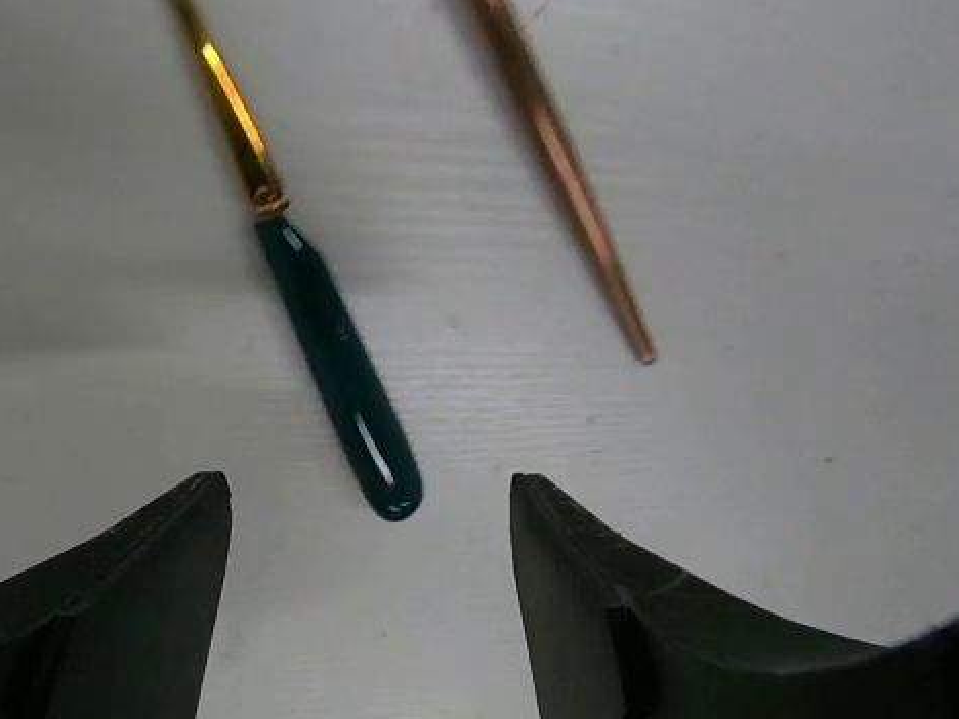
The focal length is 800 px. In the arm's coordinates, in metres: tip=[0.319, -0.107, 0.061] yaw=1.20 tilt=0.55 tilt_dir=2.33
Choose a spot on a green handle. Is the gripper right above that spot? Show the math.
Green handle: at (363, 420)
Where the gripper would land: (322, 401)
Gap right in the image: about 0.008 m
Gap up in the image: about -0.005 m
Image right, in the arm's axes = (cos(yaw), sin(yaw)) = (cos(1.20), sin(1.20)) = (0.362, 0.932)
Image up, in the arm's axes = (-sin(yaw), cos(yaw)) = (-0.932, 0.362)
Move = gap right * image right + gap up * image up = 0.008 * (0.362, 0.932) + (-0.005) * (-0.932, 0.362) = (0.008, 0.006) m
New position = tip + move = (0.319, -0.107) + (0.008, 0.006) = (0.327, -0.101) m
Distance to move = sqrt(0.008^2 + 0.006^2) = 0.010 m
Lined up (within 0.02 m)? 0.010 < 0.02, so yes
